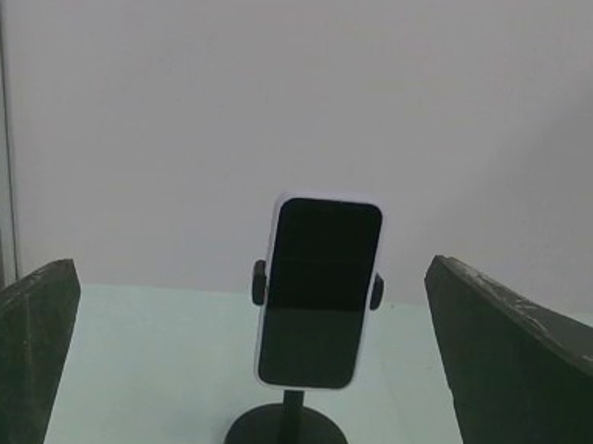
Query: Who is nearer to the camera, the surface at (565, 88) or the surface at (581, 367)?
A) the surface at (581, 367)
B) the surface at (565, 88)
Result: A) the surface at (581, 367)
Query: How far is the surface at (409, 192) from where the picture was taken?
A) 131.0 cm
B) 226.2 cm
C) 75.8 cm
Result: C) 75.8 cm
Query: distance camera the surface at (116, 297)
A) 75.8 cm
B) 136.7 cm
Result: A) 75.8 cm
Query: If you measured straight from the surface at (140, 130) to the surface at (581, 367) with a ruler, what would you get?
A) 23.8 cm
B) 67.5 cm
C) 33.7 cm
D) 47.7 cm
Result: B) 67.5 cm
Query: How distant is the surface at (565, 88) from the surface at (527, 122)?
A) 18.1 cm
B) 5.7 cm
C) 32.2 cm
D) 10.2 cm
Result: B) 5.7 cm
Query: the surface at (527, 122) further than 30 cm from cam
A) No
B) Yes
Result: B) Yes
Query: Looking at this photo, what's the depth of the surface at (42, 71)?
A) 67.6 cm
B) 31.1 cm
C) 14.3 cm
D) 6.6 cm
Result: A) 67.6 cm
